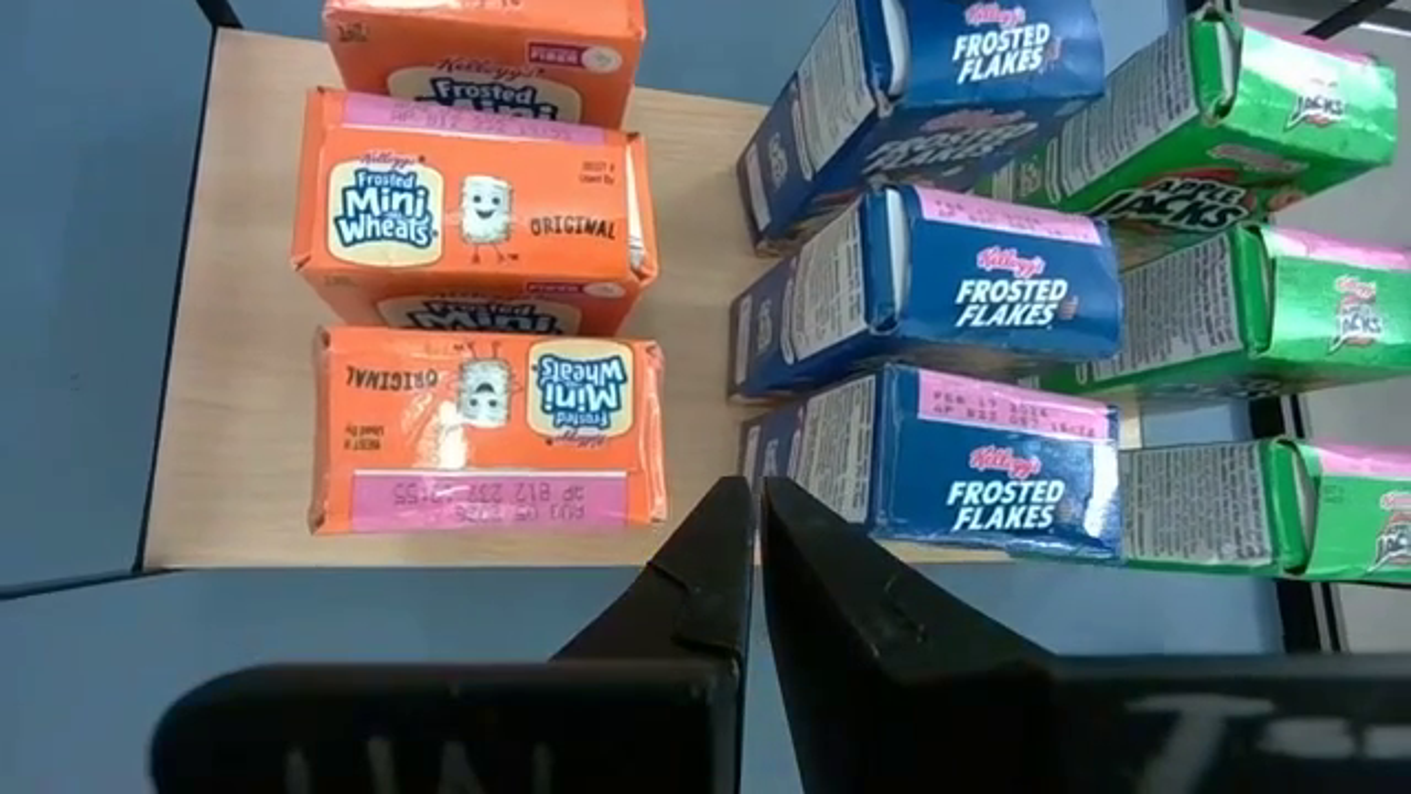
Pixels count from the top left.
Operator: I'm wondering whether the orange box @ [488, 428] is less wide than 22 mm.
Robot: no
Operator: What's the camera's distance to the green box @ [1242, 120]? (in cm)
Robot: The green box @ [1242, 120] sits about 21.5 cm away.
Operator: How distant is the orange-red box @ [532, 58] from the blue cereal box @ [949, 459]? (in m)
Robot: The distance is about 0.140 m.
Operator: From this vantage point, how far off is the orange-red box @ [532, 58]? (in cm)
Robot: 17.5 cm or so.
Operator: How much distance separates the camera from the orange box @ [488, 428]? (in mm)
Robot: It's 147 mm away.
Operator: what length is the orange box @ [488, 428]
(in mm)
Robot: 68 mm.
